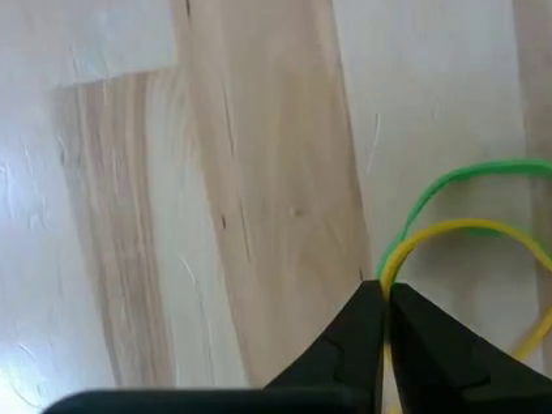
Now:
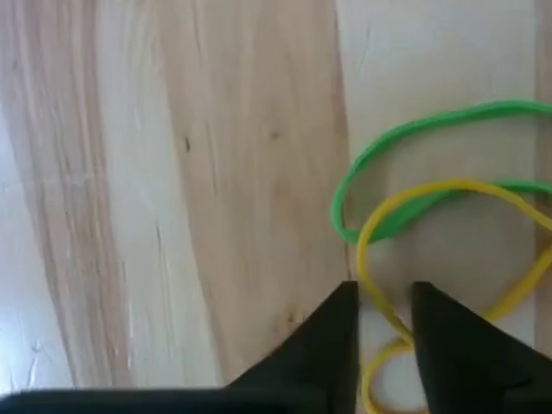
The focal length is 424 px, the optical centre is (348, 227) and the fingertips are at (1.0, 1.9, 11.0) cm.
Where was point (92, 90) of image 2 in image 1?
[142, 179]
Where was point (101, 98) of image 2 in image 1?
[149, 185]
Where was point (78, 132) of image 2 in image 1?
[131, 215]
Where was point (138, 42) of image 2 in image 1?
[180, 136]
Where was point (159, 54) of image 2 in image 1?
[198, 144]
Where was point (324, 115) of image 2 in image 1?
[341, 193]
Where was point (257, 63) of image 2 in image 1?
[281, 153]
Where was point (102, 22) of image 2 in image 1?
[150, 122]
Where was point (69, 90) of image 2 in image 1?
[123, 180]
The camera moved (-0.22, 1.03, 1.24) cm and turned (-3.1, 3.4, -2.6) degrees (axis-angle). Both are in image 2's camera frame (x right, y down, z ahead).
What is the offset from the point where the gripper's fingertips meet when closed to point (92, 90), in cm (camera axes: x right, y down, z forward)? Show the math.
Match in image 1: (142, 179)
Lens distortion: small
Corrected for the turn = (142, 179) rotated by (3.1, -3.4, 2.6) degrees = (111, 143)
Disparity in y = 143 - 90 = 53 px
Pixels from centre = 143 - 227 = -84 px
Depth = (focal length * move down - pixels from centre * move ahead) / disparity = (424 * 1.03 - (-84) * 1.24) / 53 = (436.72 - (-104.16)) / 53 = 540.88 / 53 = 10.2 cm
Right of the camera = (x - centre x) * depth / focal length = (92 - 348) * 10.2 / 424 = -6.2 cm
Down from the camera = (y - centre y) * depth / focal length = (90 - 227) * 10.2 / 424 = -3.3 cm
Offset = (right, down, depth) - fingertips = (-6.2, -3.3, 10.2) - (1.0, 1.9, 11.0) = (-7.2, -5.2, -0.8) cm
If I closed now, would that point be between the fingertips? no
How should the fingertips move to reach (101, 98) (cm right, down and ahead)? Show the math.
Match in image 1: (149, 185)
Lens distortion: small
Corrected for the turn = (149, 185) rotated by (3.1, -3.4, 2.6) degrees = (118, 150)
Disparity in y = 150 - 98 = 52 px
Pixels from centre = 150 - 227 = -77 px
Depth = (focal length * move down - pixels from centre * move ahead) / disparity = (424 * 1.03 - (-77) * 1.24) / 52 = (436.72 - (-95.48)) / 52 = 532.2 / 52 = 10.2 cm
Right of the camera = (x - centre x) * depth / focal length = (101 - 348) * 10.2 / 424 = -5.9 cm
Down from the camera = (y - centre y) * depth / focal length = (98 - 227) * 10.2 / 424 = -3.1 cm
Offset = (right, down, depth) - fingertips = (-5.9, -3.1, 10.2) - (1.0, 1.9, 11.0) = (-6.9, -5.0, -0.8) cm
If I closed now, would that point be between the fingertips? no
